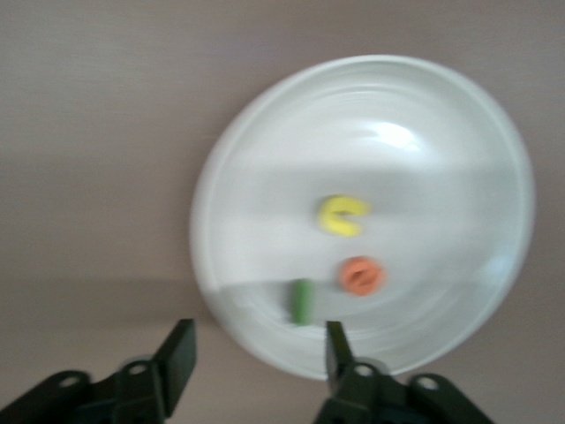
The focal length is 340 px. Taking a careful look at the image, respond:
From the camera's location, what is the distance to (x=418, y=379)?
4.17 inches

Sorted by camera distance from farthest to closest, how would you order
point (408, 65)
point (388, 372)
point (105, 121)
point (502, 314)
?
point (502, 314) → point (388, 372) → point (105, 121) → point (408, 65)

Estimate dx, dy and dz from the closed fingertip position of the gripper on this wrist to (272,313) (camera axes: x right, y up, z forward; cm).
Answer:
(0.3, -0.6, 6.2)

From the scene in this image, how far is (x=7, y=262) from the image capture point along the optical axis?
0.696 ft

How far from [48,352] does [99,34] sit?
0.21m

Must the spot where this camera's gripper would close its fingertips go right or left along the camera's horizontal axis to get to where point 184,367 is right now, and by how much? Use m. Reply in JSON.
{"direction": "left", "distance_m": 0.030}

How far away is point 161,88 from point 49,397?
6.18 inches

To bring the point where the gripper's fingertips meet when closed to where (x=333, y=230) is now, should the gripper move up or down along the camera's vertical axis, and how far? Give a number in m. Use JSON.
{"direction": "up", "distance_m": 0.049}

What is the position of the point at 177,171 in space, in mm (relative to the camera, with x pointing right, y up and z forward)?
(-65, 25, 207)

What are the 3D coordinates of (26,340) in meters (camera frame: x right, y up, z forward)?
(-0.173, -0.085, 0.227)

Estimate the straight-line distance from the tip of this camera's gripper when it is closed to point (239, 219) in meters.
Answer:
0.07

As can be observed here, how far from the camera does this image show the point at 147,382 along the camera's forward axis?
108 millimetres

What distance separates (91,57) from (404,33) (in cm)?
17.8

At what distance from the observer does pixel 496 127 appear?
0.19 meters

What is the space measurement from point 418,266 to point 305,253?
0.255ft

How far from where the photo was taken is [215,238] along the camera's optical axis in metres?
0.20

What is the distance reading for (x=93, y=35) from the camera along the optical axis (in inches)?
7.28

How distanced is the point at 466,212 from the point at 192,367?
18.5 centimetres

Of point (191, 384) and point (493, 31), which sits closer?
point (493, 31)

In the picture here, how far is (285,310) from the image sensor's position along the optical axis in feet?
0.75

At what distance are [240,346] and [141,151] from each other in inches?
5.77

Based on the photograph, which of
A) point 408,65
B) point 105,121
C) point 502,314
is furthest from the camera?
point 502,314

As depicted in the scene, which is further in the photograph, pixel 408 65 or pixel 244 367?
pixel 244 367

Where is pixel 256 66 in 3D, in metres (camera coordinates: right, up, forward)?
(-0.016, 0.084, 0.195)

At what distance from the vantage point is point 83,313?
0.738 feet

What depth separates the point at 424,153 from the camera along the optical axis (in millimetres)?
210
